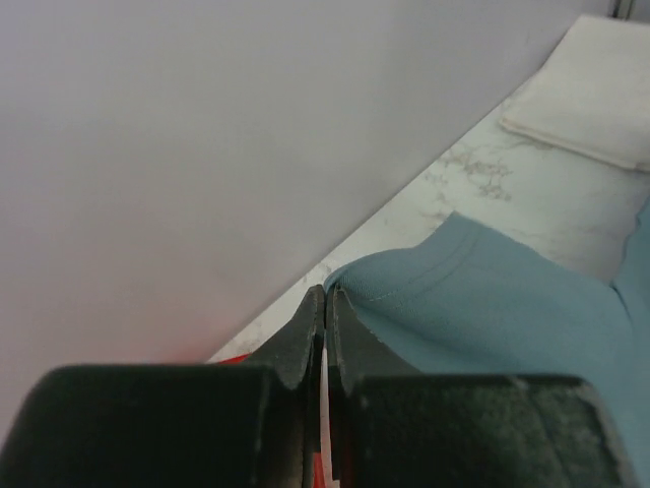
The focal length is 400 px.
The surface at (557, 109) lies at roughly 57 cm from the camera.
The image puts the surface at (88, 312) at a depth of 43 cm.
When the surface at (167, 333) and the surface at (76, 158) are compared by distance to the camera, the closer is the surface at (76, 158).
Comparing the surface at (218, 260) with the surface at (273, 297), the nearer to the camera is the surface at (218, 260).
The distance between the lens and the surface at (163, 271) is 46 cm.
